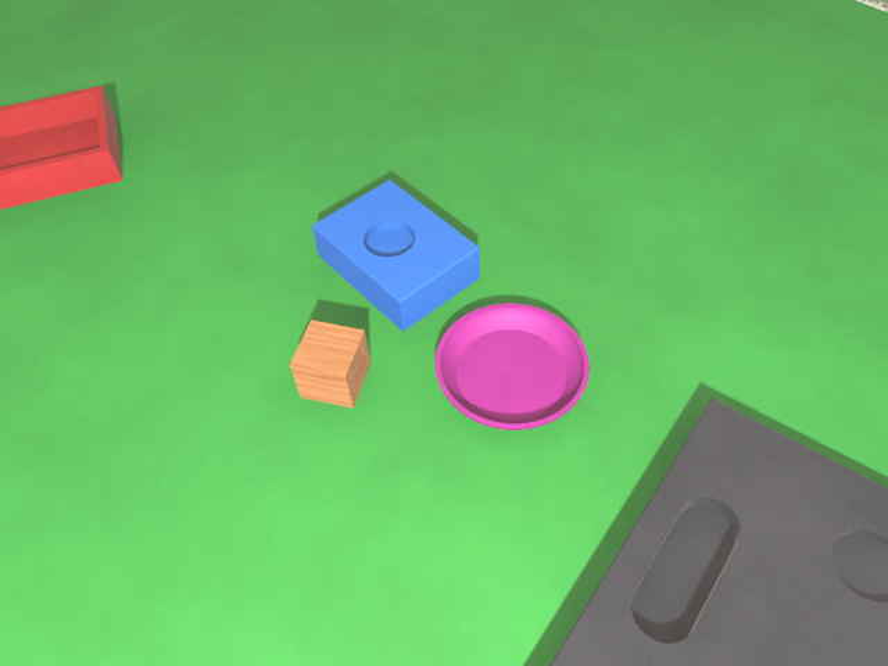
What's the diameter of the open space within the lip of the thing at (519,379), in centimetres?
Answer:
6.1
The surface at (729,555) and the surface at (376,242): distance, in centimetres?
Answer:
20.3
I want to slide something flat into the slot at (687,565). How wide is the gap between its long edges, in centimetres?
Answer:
2.1
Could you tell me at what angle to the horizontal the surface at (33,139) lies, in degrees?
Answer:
1
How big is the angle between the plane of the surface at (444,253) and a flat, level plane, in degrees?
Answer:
0
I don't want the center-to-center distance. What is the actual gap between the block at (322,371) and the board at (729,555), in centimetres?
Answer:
12.2
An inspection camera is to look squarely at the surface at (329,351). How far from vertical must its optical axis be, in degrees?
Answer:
0
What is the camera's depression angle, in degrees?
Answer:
52
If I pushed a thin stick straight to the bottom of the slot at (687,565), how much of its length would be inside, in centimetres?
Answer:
0.9
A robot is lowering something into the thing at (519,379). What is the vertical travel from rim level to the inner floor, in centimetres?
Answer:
0.8
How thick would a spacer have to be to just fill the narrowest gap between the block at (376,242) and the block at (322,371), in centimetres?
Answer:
2.2
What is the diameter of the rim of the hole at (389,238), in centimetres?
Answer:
2.4
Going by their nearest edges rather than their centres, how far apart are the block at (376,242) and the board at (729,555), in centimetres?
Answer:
12.0
